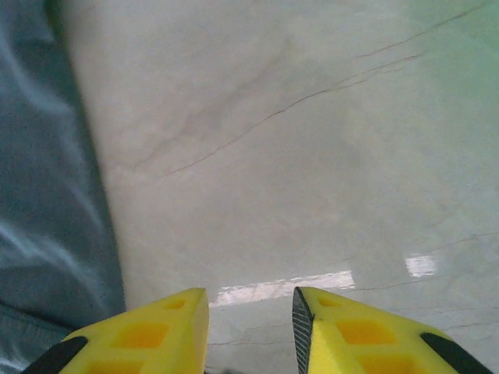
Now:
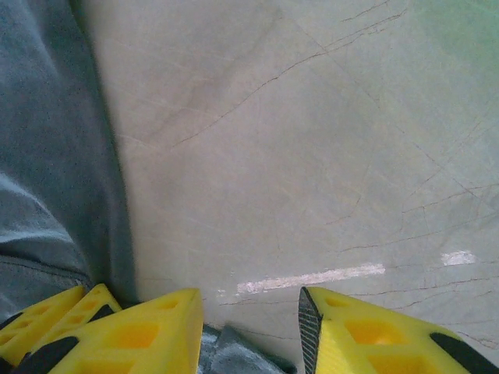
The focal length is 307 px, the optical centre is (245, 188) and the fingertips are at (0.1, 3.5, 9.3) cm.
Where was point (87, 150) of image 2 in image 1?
[65, 174]
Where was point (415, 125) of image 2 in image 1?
[426, 168]
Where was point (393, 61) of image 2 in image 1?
[408, 103]
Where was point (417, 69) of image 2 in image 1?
[433, 113]
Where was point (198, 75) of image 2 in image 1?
[195, 102]
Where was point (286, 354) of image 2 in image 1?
out of view
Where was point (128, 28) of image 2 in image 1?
[116, 45]
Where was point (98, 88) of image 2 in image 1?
[80, 109]
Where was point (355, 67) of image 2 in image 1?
[368, 106]
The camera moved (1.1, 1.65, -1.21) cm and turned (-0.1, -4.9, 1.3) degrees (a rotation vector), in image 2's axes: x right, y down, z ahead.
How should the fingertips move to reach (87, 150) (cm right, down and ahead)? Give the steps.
In image 1: (65, 174)
Lens distortion: small
With the camera's turn undone = (65, 174) rotated by (0.1, 4.9, -1.3) degrees = (98, 178)
Parallax in y = 178 - 150 = 28 px
Pixels from centre = 178 - 188 = -10 px
Depth = (focal length * move down - pixels from centre * move ahead) / parallax = (307 * 1.65 - (-10) * (-1.21)) / 28 = (506.55 - 12.1) / 28 = 494.45 / 28 = 17.7 cm
Right of the camera = (x - centre x) * depth / focal length = (87 - 245) * 17.7 / 307 = -9.1 cm
Down from the camera = (y - centre y) * depth / focal length = (150 - 188) * 17.7 / 307 = -2.2 cm
From the fingertips = (right, down, depth) - fingertips = (-9.1, -2.2, 17.7) - (0.1, 3.5, 9.3) = (-9.2, -5.7, 8.4) cm
Is that point where the fingertips would close? no
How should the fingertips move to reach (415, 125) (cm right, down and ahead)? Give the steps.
In image 1: (426, 168)
Lens distortion: small
With the camera's turn undone = (426, 168) rotated by (0.1, 4.9, -1.3) degrees = (463, 162)
Parallax in x = 463 - 415 = 48 px
Pixels from centre = 463 - 245 = 218 px
Depth = (focal length * move right - pixels from centre * move ahead) / parallax = (307 * 1.1 - 218 * (-1.21)) / 48 = (337.7 - (-263.78)) / 48 = 601.48 / 48 = 12.5 cm
Right of the camera = (x - centre x) * depth / focal length = (415 - 245) * 12.5 / 307 = 6.9 cm
Down from the camera = (y - centre y) * depth / focal length = (125 - 188) * 12.5 / 307 = -2.6 cm
From the fingertips = (right, down, depth) - fingertips = (6.9, -2.6, 12.5) - (0.1, 3.5, 9.3) = (6.8, -6.1, 3.2) cm
Is that point where the fingertips would close? no
